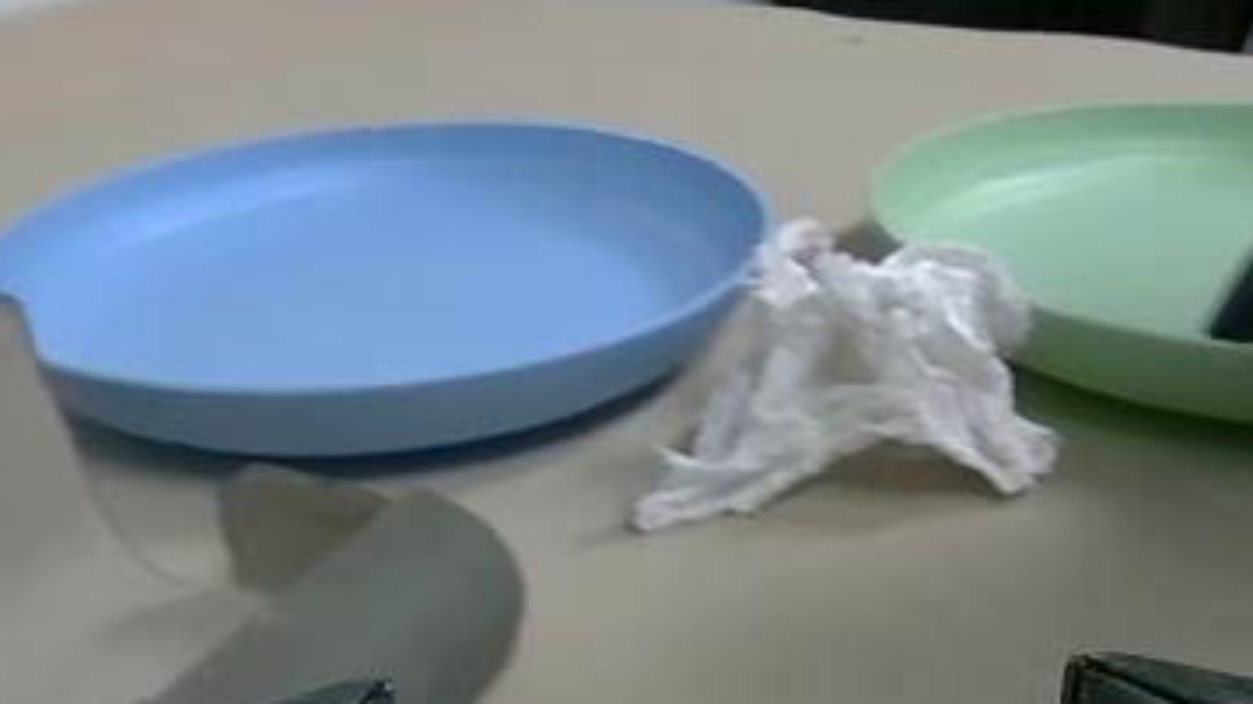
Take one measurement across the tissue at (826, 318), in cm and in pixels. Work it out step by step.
True size ≈ 4.6 cm
Endpoints: (817, 227), (841, 457)
Size in pixels = √((841 − 817)² + (457 − 227)²) = 231 px
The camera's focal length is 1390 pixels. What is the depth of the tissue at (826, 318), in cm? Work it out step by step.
Depth = focal length × true size / size in pixels = 1390 × 4.6 / 231 = 27.7 cm
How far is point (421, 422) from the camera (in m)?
0.28
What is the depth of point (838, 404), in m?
0.27
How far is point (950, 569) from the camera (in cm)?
24.4
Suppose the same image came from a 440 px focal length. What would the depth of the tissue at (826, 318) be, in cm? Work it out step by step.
Depth = focal length × true size / size in pixels = 440 × 4.6 / 231 = 8.8 cm
